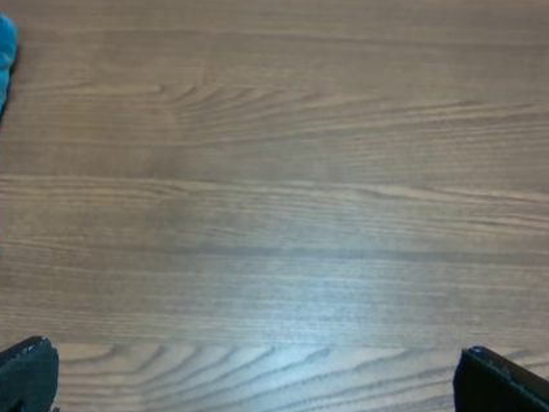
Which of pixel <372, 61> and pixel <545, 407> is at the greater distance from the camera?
pixel <372, 61>

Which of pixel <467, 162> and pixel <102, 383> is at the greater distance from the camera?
pixel <467, 162>

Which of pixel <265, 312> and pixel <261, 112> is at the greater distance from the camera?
pixel <261, 112>

